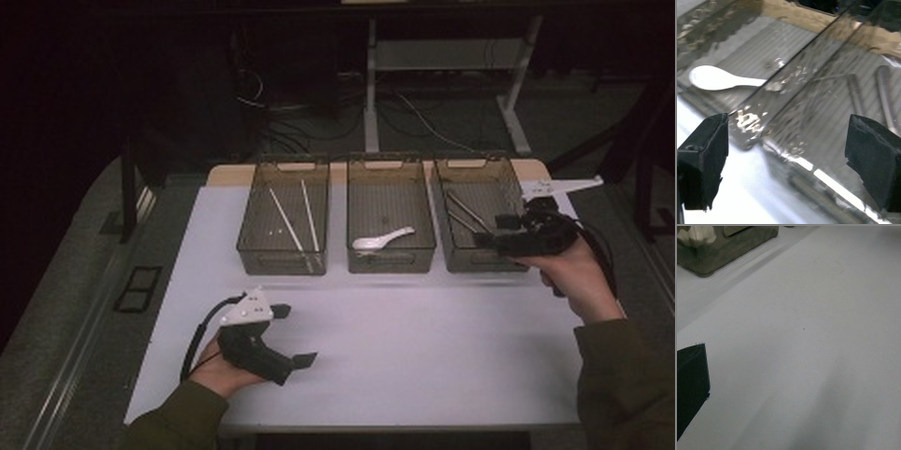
The spoon at (719, 79) is less than 530 millimetres from camera, true? Answer: yes
How far back from the surface at (831, 40) is the surface at (692, 37) along the optical axis? A rough figure will do. Answer in a sentence. Answer: It's 92 millimetres farther away.
Tell me if the surface at (768, 93) is nearer to the camera than 400 millimetres. Answer: yes
What's the camera's distance to the surface at (680, 136)? A rough figure will do. Tell me briefly. Answer: Around 249 millimetres.
Estimate the camera's range to the surface at (816, 21). A rough figure will do. Tell me briefly. Answer: Close to 357 millimetres.
